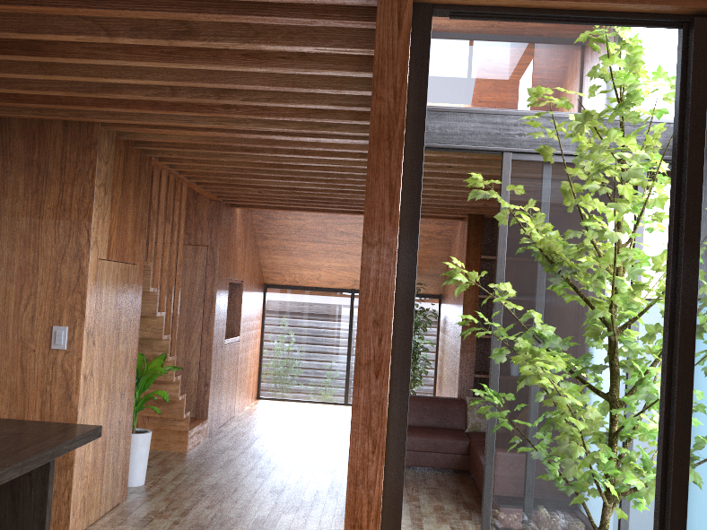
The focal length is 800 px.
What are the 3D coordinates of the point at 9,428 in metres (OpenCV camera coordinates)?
(-1.61, 0.77, 3.70)

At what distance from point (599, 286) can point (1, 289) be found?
316cm

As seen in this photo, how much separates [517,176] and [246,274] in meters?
5.41

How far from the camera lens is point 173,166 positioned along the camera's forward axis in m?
5.84

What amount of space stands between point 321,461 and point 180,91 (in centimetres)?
413

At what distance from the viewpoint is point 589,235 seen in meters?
3.20

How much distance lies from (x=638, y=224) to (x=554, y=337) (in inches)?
22.9

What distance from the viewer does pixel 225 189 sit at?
6942mm

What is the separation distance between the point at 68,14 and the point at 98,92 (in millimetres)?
864

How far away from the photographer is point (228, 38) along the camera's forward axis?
9.18ft

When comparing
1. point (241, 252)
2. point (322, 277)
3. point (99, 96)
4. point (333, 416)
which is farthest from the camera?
point (322, 277)

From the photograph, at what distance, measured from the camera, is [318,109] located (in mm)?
3907

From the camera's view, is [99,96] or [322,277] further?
[322,277]

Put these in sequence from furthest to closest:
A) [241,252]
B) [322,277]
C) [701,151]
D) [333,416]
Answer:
[322,277]
[333,416]
[241,252]
[701,151]

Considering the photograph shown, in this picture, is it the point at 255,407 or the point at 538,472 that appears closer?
the point at 538,472

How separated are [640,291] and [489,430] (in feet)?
4.48

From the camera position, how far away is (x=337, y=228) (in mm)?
9535

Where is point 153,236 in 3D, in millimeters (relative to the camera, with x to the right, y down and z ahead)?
(-1423, -205, 5652)

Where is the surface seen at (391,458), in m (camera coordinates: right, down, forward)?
(0.11, 0.55, 2.26)

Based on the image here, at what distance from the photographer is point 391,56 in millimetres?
2256

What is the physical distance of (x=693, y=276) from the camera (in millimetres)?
2210

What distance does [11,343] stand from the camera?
14.3 ft

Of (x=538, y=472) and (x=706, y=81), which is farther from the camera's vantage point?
(x=538, y=472)
